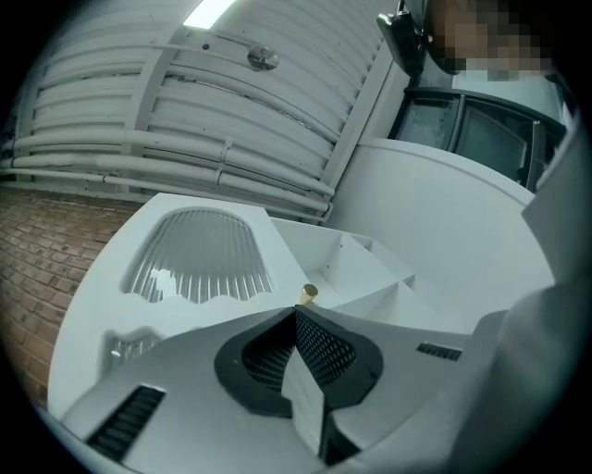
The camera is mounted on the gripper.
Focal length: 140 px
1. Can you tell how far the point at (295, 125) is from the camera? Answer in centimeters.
113 centimeters
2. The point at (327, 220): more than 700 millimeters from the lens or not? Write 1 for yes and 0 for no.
1
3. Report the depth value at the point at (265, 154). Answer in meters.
1.18 meters
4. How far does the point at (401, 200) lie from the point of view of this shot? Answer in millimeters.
897 millimeters
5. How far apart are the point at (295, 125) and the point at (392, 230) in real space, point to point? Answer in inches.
50 inches
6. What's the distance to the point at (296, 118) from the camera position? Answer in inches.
44 inches
